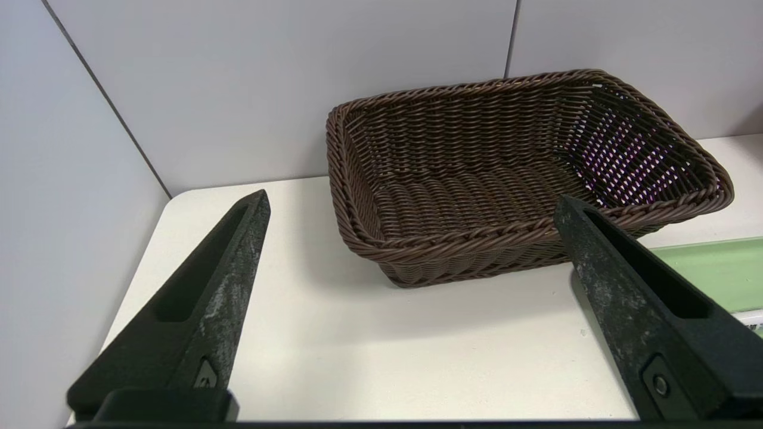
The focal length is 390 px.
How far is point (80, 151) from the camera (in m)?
0.34
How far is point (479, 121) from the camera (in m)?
0.40
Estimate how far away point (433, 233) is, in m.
0.38
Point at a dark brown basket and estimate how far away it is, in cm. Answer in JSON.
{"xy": [477, 238], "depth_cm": 25.8}
